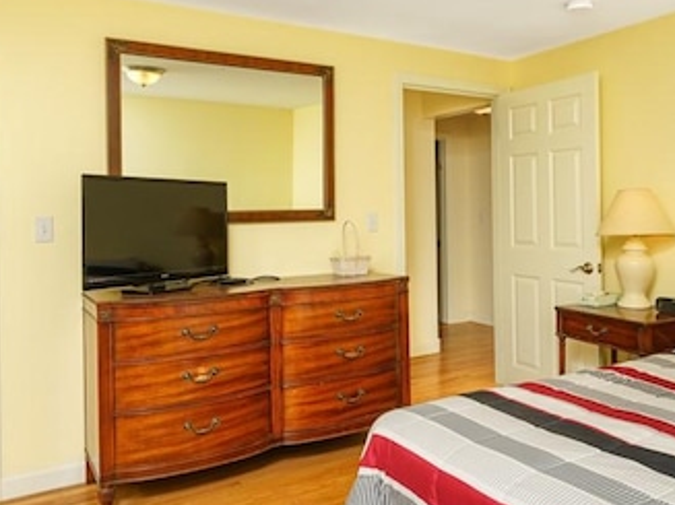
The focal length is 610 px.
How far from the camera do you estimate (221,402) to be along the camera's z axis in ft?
9.23

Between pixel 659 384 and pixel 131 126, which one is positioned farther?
pixel 131 126

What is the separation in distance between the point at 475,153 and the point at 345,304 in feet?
12.9

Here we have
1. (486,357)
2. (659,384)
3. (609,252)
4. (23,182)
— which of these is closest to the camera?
(659,384)

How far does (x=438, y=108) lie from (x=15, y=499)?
402 cm

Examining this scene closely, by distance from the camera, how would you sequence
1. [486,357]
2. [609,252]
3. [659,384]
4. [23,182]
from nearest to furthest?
[659,384] < [23,182] < [609,252] < [486,357]

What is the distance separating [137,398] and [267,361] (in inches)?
22.8

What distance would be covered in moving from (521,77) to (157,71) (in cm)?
247

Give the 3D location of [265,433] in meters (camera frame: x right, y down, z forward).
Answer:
(-0.32, 0.84, 2.95)

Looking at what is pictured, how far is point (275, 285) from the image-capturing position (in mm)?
3052

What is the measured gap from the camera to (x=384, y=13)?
321 centimetres

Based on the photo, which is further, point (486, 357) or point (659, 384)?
point (486, 357)

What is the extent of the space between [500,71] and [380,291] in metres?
2.02

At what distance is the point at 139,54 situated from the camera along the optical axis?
3.05m

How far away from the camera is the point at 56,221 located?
298 cm

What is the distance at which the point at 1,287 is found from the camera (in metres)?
2.90

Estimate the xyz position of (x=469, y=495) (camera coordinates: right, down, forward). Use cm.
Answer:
(31, 56, 145)

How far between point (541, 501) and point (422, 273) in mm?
4016

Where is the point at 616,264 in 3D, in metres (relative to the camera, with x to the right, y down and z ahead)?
(1.57, 0.07, 3.31)

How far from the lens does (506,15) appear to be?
321cm

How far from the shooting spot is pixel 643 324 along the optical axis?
112 inches

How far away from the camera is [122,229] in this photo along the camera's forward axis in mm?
2848

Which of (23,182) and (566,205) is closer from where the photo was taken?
(23,182)
